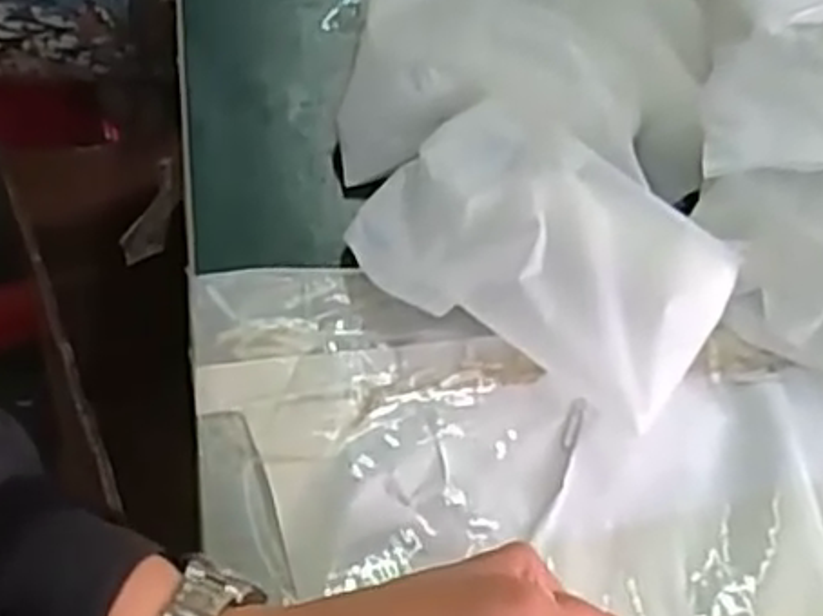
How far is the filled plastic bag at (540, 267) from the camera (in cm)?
41.8
